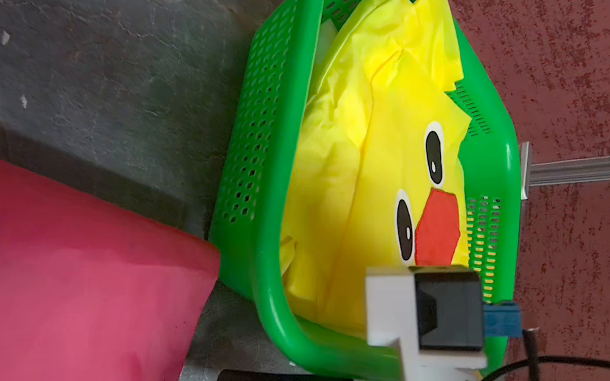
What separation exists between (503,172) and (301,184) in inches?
13.04

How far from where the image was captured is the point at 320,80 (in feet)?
0.89

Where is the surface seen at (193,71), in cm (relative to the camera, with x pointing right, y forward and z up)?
(-7.8, 26.3, 7.6)

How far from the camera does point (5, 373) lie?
127mm

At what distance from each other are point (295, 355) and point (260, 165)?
101mm

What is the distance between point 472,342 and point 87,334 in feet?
0.54

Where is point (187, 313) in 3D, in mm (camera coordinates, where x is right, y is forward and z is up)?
(-63, 193, -62)

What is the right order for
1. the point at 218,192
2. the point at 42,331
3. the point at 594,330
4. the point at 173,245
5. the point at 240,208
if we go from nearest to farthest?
1. the point at 42,331
2. the point at 173,245
3. the point at 240,208
4. the point at 218,192
5. the point at 594,330

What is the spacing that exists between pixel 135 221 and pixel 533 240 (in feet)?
3.02

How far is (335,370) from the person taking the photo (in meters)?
0.21

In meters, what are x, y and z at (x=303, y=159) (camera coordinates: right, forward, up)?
(-0.003, 0.249, 0.017)

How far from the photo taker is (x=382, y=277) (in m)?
0.17

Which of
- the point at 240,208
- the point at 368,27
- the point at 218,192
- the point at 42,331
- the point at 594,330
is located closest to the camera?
the point at 42,331

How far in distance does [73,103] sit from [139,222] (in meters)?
0.08

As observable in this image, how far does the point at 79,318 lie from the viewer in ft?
0.49

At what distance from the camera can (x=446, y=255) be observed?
380 mm

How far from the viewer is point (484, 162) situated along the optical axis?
49.1 cm

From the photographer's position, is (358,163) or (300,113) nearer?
(300,113)

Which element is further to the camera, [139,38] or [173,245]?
[139,38]

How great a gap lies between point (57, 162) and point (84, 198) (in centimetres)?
4.2

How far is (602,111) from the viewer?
0.76 metres

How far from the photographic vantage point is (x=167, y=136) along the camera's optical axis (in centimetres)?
24.3

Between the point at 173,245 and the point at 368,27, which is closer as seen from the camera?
the point at 173,245
